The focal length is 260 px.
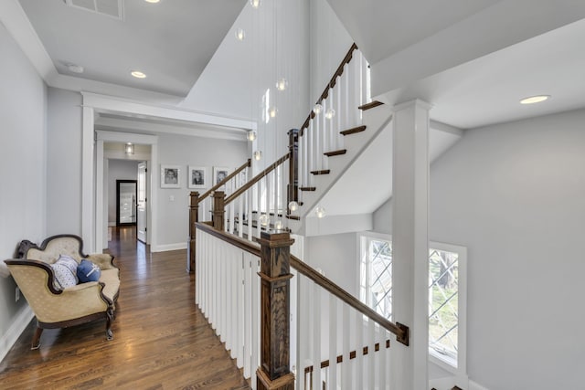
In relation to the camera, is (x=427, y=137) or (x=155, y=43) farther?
(x=155, y=43)

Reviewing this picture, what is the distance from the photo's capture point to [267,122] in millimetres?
5215

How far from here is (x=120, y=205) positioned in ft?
31.1

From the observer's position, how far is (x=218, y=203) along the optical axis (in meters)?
3.54

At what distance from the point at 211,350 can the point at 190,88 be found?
334cm

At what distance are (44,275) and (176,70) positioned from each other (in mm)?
2515

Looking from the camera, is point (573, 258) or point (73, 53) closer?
point (573, 258)

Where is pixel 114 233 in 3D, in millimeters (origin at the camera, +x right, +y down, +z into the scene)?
(-5466, 1180, 7977)

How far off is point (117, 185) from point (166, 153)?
17.2 feet

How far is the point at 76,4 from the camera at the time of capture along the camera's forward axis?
2070mm

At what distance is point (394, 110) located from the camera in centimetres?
175

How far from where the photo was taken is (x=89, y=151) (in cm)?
351

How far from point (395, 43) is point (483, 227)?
2265 mm

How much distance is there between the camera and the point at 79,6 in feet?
6.89

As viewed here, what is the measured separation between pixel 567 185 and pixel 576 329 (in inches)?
46.8

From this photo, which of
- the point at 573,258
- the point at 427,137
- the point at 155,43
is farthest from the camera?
the point at 155,43

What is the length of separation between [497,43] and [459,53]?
0.47 ft

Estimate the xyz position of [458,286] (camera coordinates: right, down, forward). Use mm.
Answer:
(1861, 1025, 2910)

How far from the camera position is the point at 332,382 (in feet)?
5.15

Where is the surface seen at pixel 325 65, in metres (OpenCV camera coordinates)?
(0.69, -2.69, 5.37)

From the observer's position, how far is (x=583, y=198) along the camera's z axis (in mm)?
2125

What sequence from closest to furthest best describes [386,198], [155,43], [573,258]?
[573,258] < [155,43] < [386,198]
